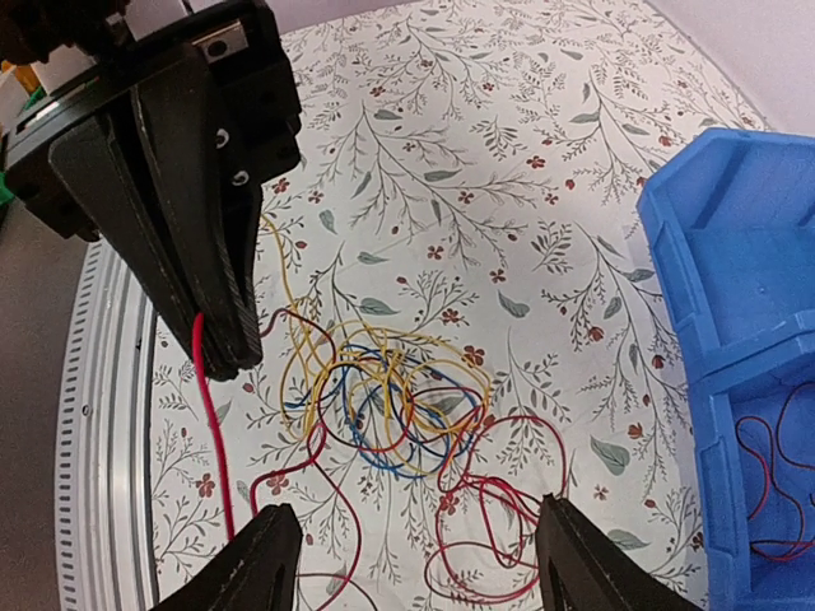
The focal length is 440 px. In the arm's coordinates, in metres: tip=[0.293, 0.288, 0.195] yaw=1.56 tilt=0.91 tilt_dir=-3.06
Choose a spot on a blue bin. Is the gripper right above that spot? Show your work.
Blue bin: at (729, 209)
Where the gripper would land: (451, 512)
Gap right in the image ≈ 0.251 m
Gap up in the image ≈ 0.199 m
Image right, in the arm's axes = (cos(yaw), sin(yaw)) = (cos(1.56), sin(1.56)) = (0.011, 1.000)
Image up, in the arm's axes = (-sin(yaw), cos(yaw)) = (-1.000, 0.011)
Move = gap right · image right + gap up · image up = 0.251 · (0.011, 1.000) + 0.199 · (-1.000, 0.011) = (-0.196, 0.253) m
Goal = tip + move = (0.293, 0.288) + (-0.196, 0.253) = (0.097, 0.541) m
Distance to move = √((-0.196)² + 0.253²) = 0.320 m
Lined up (within 0.02 m)? 0.320 ≥ 0.02, so no
